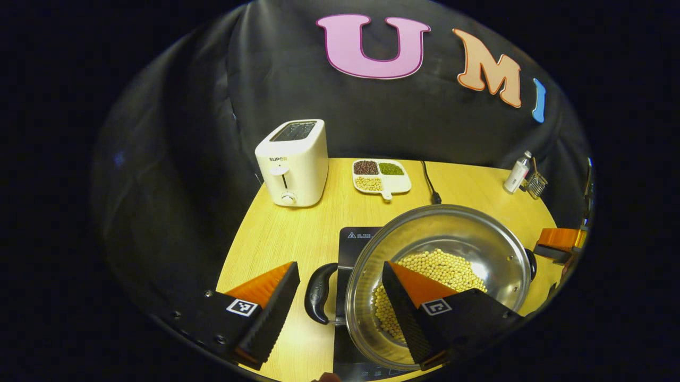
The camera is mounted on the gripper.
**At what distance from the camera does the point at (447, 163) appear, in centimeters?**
56.2

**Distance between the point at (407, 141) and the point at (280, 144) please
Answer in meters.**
0.415

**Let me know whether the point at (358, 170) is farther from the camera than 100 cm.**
no

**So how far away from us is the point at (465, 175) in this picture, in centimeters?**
50.0

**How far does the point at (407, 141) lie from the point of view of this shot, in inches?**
20.7

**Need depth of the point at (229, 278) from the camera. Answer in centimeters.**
23.4

